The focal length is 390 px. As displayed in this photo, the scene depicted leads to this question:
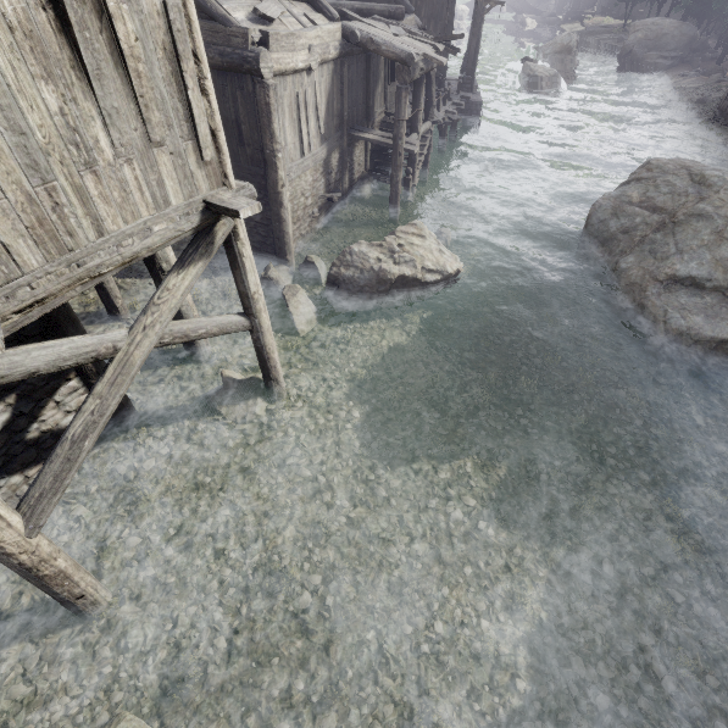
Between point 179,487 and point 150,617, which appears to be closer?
point 150,617

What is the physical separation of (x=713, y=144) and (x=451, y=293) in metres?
24.0

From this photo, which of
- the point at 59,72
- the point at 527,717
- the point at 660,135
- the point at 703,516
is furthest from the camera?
the point at 660,135

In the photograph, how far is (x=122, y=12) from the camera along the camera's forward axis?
13.0ft

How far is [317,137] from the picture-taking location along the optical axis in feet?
41.2

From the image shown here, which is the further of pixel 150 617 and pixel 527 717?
pixel 150 617

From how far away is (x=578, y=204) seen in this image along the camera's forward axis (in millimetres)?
18128

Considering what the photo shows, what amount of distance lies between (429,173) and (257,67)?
12.1 metres

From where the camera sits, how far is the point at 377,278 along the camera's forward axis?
10733mm

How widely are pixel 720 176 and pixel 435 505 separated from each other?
526 inches

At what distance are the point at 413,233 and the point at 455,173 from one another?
1085 cm

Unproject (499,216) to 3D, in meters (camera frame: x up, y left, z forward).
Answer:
(6.36, -5.87, 16.82)

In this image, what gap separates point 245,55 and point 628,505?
41.9 feet

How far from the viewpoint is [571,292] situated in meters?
12.9

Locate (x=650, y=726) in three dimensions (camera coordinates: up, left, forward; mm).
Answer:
(-4953, -3922, 5134)

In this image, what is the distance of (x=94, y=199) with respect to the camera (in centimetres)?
427

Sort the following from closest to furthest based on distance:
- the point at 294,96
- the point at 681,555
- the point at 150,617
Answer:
1. the point at 150,617
2. the point at 681,555
3. the point at 294,96

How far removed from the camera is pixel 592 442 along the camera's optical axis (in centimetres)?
851

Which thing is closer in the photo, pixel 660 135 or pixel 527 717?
pixel 527 717

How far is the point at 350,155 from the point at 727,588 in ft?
53.8

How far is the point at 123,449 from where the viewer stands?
779 cm

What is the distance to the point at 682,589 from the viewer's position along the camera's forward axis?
637 centimetres

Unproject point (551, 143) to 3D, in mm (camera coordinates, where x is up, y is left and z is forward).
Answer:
(13947, -11927, 24636)
